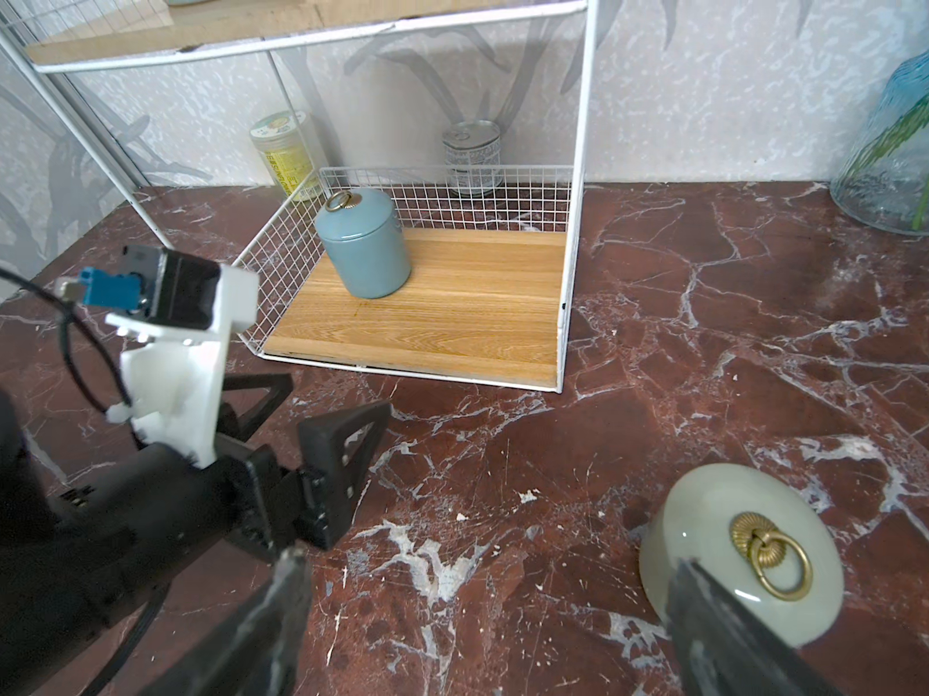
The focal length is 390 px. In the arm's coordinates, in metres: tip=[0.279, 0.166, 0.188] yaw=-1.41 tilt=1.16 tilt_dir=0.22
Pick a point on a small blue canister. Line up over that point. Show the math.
Small blue canister: at (358, 225)
Going straight down, the gripper lands at: (532, 649)
Error right in the image ≈ -0.132 m
Error up in the image ≈ 0.284 m
Image right, in the arm's axes = (cos(yaw), sin(yaw)) = (cos(-1.41), sin(-1.41)) = (0.160, -0.987)
Image up, in the arm's axes = (-sin(yaw), cos(yaw)) = (0.987, 0.160)
Move = error right · image right + error up · image up = -0.132 · (0.160, -0.987) + 0.284 · (0.987, 0.160) = (0.259, 0.176) m
Goal = tip + move = (0.279, 0.166) + (0.259, 0.176) = (0.538, 0.342) m
Distance to move = √(0.259² + 0.176²) = 0.313 m
Lined up before moving (within 0.02 m)? 0.313 ≥ 0.02, so no
